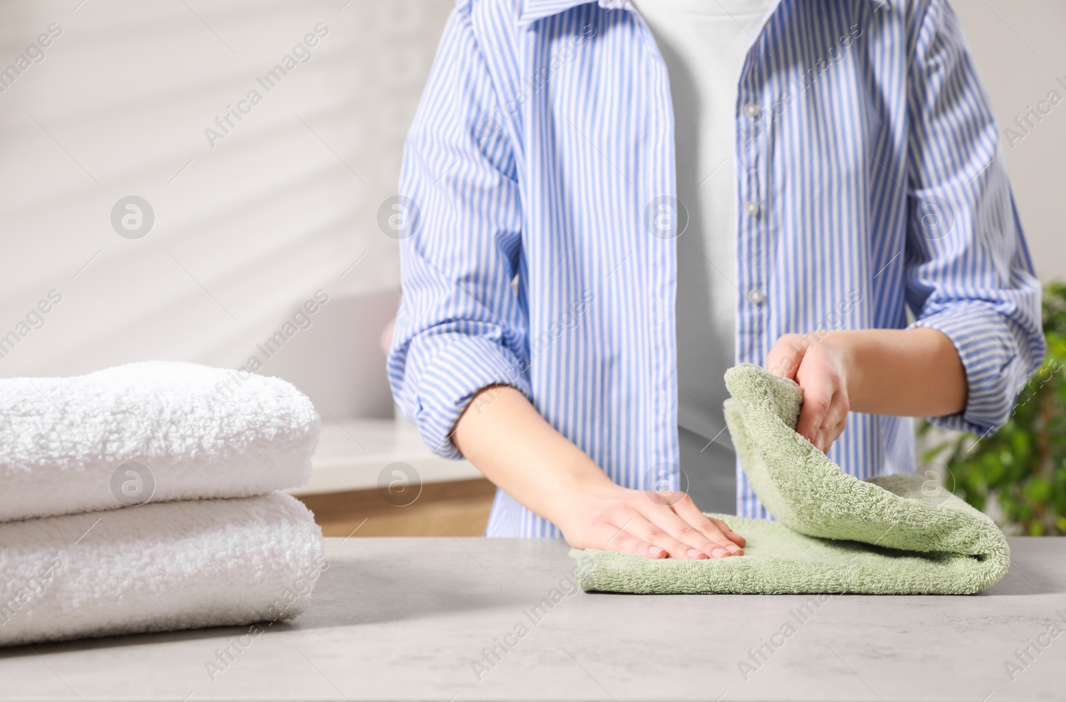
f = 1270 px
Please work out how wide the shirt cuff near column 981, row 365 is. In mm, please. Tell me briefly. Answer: Maybe 122 millimetres.
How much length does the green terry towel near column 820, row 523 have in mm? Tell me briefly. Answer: I'd guess 317 millimetres.
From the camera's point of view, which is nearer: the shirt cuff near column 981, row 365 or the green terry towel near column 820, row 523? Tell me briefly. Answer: It's the green terry towel.
